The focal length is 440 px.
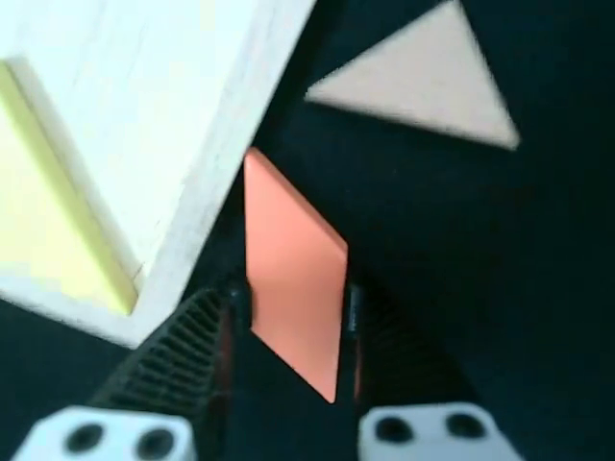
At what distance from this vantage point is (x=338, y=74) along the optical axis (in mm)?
99

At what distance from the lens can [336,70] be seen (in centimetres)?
9.9

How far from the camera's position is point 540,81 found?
10.0 centimetres

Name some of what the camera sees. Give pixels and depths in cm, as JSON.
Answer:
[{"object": "orange parallelogram", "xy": [292, 278], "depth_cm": 11.3}, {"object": "pale triangle", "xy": [423, 83], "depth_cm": 10.0}]

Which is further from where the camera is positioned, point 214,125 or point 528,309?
point 528,309

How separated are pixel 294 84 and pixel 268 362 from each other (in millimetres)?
82

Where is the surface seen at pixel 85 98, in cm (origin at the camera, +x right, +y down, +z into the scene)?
(-5.0, -2.9, 10.1)

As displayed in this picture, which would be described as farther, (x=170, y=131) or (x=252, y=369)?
(x=252, y=369)

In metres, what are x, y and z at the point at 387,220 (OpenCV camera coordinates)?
(0.023, -0.001, 0.114)

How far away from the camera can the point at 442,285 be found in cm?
12.2

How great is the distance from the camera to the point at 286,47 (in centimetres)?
9.5

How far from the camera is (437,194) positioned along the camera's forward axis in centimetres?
11.1

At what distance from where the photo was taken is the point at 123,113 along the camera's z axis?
102 mm

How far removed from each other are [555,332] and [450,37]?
90 millimetres

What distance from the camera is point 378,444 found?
7.4 centimetres

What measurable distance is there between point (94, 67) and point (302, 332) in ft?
0.27

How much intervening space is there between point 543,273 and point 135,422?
107 millimetres

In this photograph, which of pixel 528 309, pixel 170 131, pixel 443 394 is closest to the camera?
pixel 443 394
